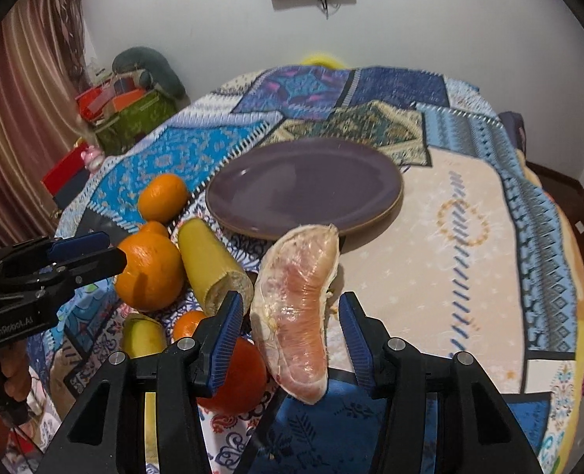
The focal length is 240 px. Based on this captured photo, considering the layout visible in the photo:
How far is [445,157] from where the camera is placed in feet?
0.797

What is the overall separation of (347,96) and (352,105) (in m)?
0.051

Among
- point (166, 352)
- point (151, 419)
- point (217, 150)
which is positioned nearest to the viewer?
point (166, 352)

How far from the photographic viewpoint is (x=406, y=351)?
0.067 metres

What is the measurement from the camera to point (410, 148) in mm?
270

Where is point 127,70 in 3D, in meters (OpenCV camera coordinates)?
(-1.047, -1.082, 0.996)

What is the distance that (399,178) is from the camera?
0.206 meters

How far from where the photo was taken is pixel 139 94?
1.079m

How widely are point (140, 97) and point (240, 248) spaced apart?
5.000 ft

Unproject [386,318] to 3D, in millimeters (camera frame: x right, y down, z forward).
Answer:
(62, 54, 145)

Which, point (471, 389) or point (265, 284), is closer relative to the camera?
point (471, 389)

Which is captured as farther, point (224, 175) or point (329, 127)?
point (329, 127)

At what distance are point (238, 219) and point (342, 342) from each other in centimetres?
12.4

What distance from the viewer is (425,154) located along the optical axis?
0.251 m

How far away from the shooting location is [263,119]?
1.220 ft

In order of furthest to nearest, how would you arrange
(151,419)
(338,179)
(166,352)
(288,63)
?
(288,63) → (338,179) → (151,419) → (166,352)

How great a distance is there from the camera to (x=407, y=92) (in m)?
0.356

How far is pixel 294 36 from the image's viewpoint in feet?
3.023

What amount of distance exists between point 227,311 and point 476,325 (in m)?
0.162

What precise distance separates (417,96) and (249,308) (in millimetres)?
450

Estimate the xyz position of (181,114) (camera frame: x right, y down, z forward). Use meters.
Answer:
(-0.244, -0.271, 0.445)

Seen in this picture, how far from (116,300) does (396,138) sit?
15.12 inches

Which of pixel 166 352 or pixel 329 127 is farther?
pixel 329 127
